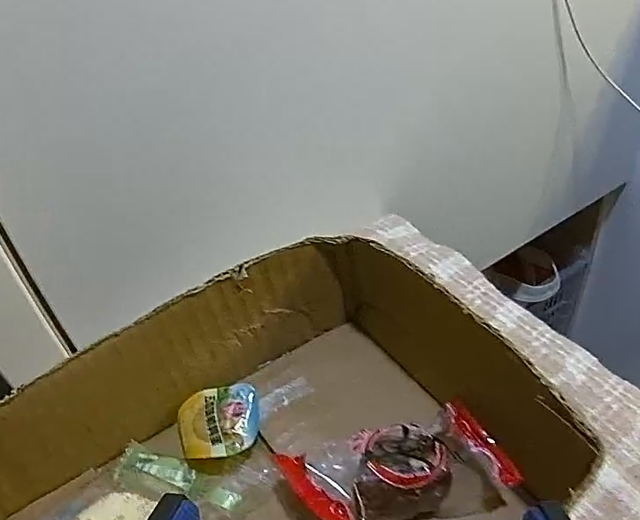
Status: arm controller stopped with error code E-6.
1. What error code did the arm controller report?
Error code E-6.
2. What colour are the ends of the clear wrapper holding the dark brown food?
The ends of the wrapper are red.
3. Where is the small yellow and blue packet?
The yellow and blue packet is in the cardboard box.
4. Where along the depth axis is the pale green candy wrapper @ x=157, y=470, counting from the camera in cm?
23.6 cm.
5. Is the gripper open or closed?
It is open.
